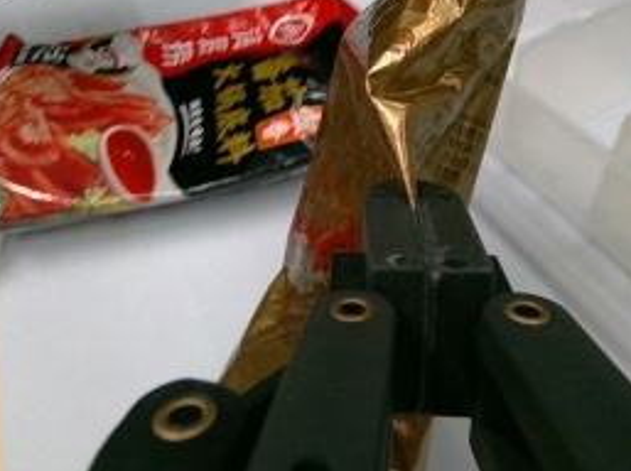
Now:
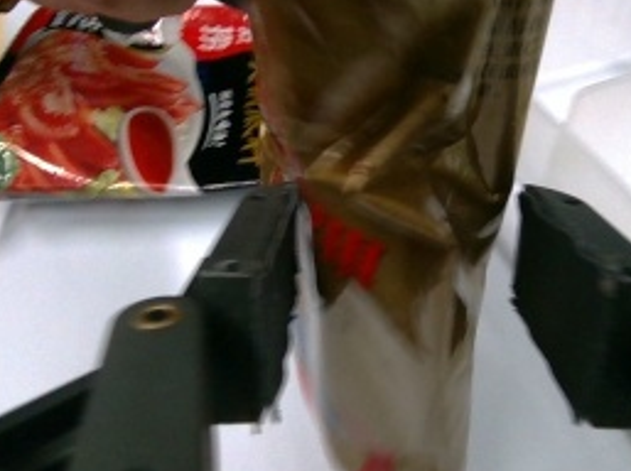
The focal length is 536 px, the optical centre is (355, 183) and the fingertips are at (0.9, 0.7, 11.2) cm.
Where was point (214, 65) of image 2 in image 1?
[180, 78]
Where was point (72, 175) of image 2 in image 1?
[59, 198]
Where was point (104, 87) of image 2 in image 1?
[77, 112]
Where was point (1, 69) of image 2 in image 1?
out of view
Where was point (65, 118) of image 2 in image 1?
[44, 146]
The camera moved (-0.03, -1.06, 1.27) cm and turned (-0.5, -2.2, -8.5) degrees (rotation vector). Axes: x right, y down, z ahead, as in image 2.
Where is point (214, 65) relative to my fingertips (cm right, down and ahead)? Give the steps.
Match in image 1: (180, 78)
Lens distortion: small
Corrected for the turn = (180, 78) rotated by (0.5, 2.2, 8.5) degrees = (220, 51)
Shift in y = 51 - 65 = -14 px
Pixels from centre = 51 - 183 = -132 px
Depth = (focal length * move down - pixels from centre * move ahead) / shift = (536 * (-1.06) - (-132) * 1.27) / (-14) = (-568.16 - (-167.64)) / (-14) = -400.52 / (-14) = 28.6 cm
Right of the camera = (x - centre x) * depth / focal length = (214 - 355) * 28.6 / 536 = -7.5 cm
Down from the camera = (y - centre y) * depth / focal length = (65 - 183) * 28.6 / 536 = -6.3 cm
Offset = (right, down, depth) - fingertips = (-7.5, -6.3, 28.6) - (0.9, 0.7, 11.2) = (-8.4, -7.0, 17.4) cm
Between the fingers? no
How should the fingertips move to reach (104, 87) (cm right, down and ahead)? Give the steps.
Match in image 1: (77, 112)
Lens distortion: small
Corrected for the turn = (77, 112) rotated by (0.5, 2.2, 8.5) degrees = (116, 70)
Shift in y = 70 - 87 = -17 px
Pixels from centre = 70 - 183 = -113 px
Depth = (focal length * move down - pixels from centre * move ahead) / shift = (536 * (-1.06) - (-113) * 1.27) / (-17) = (-568.16 - (-143.51)) / (-17) = -424.65 / (-17) = 25.0 cm
Right of the camera = (x - centre x) * depth / focal length = (104 - 355) * 25.0 / 536 = -11.7 cm
Down from the camera = (y - centre y) * depth / focal length = (87 - 183) * 25.0 / 536 = -4.5 cm
Offset = (right, down, depth) - fingertips = (-11.7, -4.5, 25.0) - (0.9, 0.7, 11.2) = (-12.6, -5.2, 13.8) cm
Between the fingers? no
